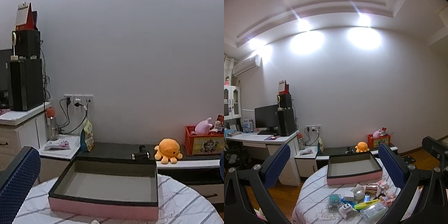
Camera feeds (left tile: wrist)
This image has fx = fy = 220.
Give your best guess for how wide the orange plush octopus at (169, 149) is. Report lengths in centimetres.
Roughly 17.6 centimetres.
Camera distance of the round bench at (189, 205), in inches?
Somewhere near 19.4 inches.
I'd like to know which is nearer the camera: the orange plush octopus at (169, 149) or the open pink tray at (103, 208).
The open pink tray is the nearer one.
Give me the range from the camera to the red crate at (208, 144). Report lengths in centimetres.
140.6 centimetres.
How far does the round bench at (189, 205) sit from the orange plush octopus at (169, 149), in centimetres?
The distance is about 87.1 centimetres.
